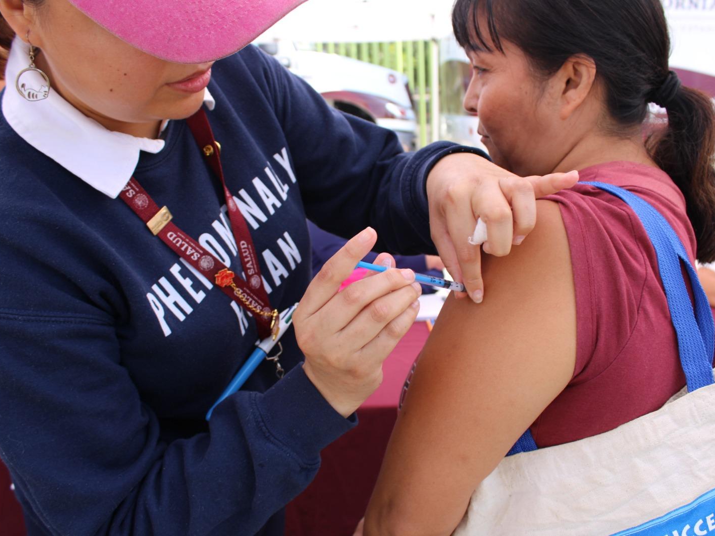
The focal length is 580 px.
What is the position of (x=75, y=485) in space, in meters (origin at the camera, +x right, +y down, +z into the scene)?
(-0.37, 0.29, 0.76)

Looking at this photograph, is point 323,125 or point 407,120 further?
point 407,120

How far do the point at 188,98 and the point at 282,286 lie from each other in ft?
1.36

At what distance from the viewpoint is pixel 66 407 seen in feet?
2.49

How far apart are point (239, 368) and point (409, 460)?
35cm

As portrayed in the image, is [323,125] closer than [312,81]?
Yes

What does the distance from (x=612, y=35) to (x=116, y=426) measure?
3.45 feet

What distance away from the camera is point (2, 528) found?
1763 mm

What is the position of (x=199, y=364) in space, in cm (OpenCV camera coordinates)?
(-26, 16, 95)

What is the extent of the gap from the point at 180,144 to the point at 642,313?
798 mm

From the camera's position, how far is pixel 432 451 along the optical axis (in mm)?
881

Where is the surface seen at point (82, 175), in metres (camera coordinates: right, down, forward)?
(-0.40, -0.13, 0.83)

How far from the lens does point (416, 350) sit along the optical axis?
2.22 metres

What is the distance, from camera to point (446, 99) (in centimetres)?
772

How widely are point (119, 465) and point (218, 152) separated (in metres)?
0.55

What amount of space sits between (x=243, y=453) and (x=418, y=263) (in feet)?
8.50

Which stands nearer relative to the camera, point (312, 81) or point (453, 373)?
point (453, 373)

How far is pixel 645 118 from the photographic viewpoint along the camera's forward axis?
1.18 metres

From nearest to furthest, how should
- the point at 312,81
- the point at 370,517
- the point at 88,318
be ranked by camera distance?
the point at 88,318 → the point at 370,517 → the point at 312,81

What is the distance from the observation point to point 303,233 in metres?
1.19

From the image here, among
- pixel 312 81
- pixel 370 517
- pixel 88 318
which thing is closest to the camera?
pixel 88 318

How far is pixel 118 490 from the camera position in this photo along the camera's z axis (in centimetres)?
79

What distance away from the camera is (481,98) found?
1160 mm
